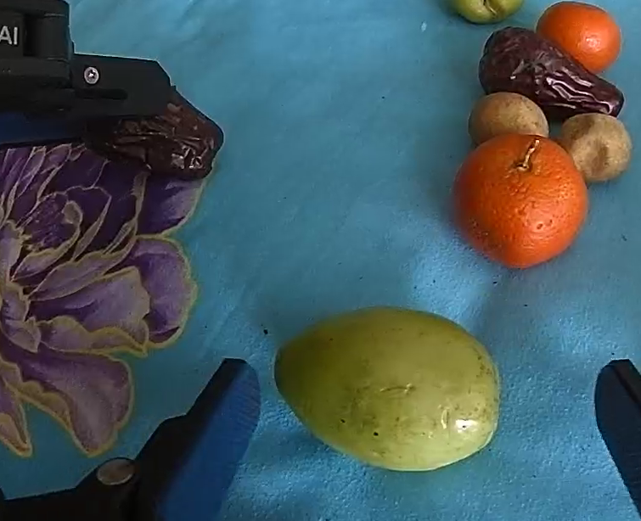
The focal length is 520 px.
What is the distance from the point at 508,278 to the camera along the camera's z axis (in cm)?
14.2

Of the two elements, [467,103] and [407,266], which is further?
[467,103]

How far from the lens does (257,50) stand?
22.9cm

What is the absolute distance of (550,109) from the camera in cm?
16.5

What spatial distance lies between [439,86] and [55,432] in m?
0.186

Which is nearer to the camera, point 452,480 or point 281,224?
point 452,480

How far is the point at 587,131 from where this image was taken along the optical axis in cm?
14.5

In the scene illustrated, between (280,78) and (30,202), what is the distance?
4.80 inches

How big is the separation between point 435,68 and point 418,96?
0.063ft

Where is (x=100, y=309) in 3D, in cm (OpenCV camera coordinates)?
(-7.5, 1.7, 16.4)

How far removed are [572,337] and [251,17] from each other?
215 millimetres

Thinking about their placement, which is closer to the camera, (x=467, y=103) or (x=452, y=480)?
(x=452, y=480)

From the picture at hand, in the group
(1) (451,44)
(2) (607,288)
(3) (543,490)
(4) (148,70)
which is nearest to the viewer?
(3) (543,490)

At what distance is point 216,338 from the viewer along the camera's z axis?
0.495 ft

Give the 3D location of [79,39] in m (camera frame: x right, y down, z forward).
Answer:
(-0.152, -0.128, 0.272)

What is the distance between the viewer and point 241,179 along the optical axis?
0.598ft

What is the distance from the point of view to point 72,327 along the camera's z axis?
16.3 cm

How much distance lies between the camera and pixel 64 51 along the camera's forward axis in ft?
0.306

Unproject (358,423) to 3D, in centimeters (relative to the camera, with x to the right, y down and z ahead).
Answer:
(0.7, 3.4, 10.4)

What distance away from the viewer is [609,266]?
137 millimetres

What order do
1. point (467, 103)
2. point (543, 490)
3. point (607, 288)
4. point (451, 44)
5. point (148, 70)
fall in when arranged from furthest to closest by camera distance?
point (451, 44), point (467, 103), point (148, 70), point (607, 288), point (543, 490)

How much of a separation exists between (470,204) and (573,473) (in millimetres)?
76
